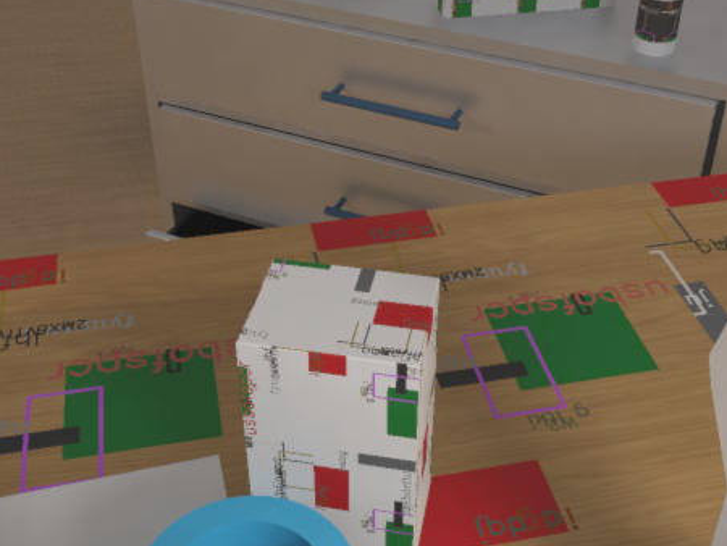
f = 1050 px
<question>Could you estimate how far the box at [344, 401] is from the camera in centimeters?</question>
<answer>About 49.1 centimetres.</answer>
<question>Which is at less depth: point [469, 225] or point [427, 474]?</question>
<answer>Point [427, 474].</answer>
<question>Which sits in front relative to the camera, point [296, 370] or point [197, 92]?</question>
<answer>Point [296, 370].</answer>
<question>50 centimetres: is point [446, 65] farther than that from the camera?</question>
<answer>Yes.</answer>
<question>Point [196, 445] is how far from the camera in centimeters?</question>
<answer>About 63.9 centimetres.</answer>
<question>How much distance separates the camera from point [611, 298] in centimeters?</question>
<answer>About 74.8 centimetres.</answer>
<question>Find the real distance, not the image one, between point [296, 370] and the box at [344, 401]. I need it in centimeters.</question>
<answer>About 2.7 centimetres.</answer>
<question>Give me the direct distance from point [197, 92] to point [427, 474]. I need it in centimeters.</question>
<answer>About 83.9 centimetres.</answer>
